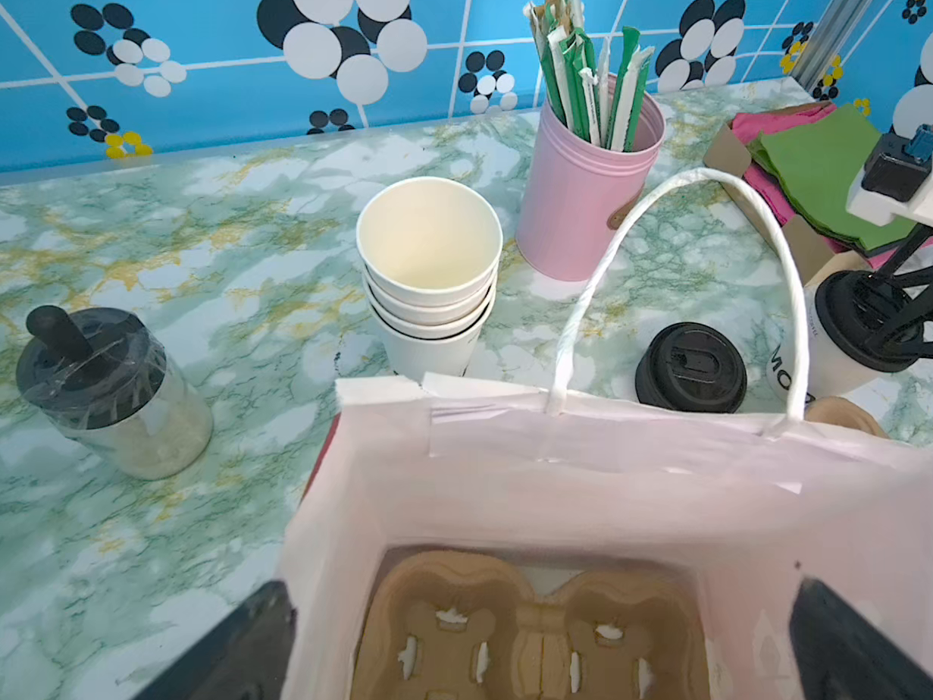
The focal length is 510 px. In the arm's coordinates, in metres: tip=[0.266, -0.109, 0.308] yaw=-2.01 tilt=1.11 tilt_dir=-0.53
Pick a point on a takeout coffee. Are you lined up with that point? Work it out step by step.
Takeout coffee: at (835, 375)
Going straight down, the gripper lands at: (448, 682)
Error right in the picture ≈ 0.298 m
Error up in the picture ≈ 0.198 m
Picture right, in the arm's axes = (cos(yaw), sin(yaw)) = (cos(-2.01), sin(-2.01)) = (-0.425, -0.905)
Picture up, in the arm's axes = (-sin(yaw), cos(yaw)) = (0.905, -0.425)
Move = error right · picture right + error up · picture up = 0.298 · (-0.425, -0.905) + 0.198 · (0.905, -0.425) = (0.053, -0.354) m
Target = tip + move = (0.266, -0.109) + (0.053, -0.354) = (0.319, -0.463) m
Distance to move = √(0.053² + (-0.354)²) = 0.358 m
Lined up (within 0.02 m)? 0.358 ≥ 0.02, so no
